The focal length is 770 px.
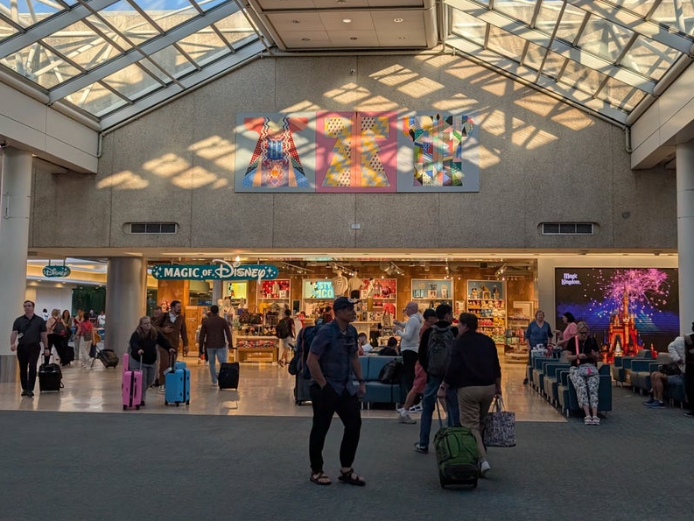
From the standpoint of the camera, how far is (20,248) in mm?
17236

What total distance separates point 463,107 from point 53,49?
9.21 m

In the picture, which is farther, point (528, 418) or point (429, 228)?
point (429, 228)

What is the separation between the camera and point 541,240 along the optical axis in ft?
59.4

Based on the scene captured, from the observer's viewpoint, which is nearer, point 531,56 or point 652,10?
point 652,10

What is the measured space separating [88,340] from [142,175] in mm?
5483

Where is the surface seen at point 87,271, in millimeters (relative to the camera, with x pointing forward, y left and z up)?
(36983, 12274, -534)

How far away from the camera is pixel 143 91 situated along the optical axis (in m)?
18.8

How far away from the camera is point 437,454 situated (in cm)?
667

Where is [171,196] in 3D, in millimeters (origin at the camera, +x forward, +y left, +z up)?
(19149, 4341, 1584)

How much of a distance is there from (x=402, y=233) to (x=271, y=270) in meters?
3.40

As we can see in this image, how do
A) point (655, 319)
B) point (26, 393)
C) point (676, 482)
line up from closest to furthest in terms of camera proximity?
point (676, 482), point (26, 393), point (655, 319)

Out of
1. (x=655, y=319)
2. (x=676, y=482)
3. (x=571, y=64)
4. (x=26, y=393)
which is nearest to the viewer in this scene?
(x=676, y=482)

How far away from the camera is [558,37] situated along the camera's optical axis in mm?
15295

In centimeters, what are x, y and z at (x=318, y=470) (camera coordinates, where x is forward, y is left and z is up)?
(668, 25, -182)

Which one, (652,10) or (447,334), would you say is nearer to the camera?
(447,334)

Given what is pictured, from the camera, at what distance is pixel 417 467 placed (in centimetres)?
749

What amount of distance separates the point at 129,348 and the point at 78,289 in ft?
94.8

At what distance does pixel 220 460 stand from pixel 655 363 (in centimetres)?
990

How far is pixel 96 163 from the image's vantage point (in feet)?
63.5

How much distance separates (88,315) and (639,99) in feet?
58.6

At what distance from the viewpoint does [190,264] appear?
66.3ft

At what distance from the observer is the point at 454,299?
22.3 metres
